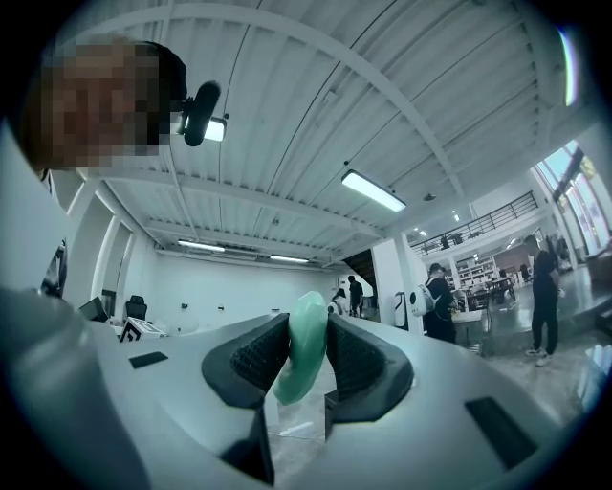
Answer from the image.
| the surface at 281,160 observed depth | 1.58 m |
| how much farther the surface at 381,260 is than the surface at 355,127 | 2.48 m |
| depth reading for the surface at 354,265 | 5.03 m |
| the surface at 331,230 depth estimate | 3.40 m |
| the surface at 384,248 distance to camera | 3.80 m |
| camera range to the surface at 182,167 | 1.45 m |
| est. distance the surface at 281,160 to the surface at 384,248 | 3.52 m |
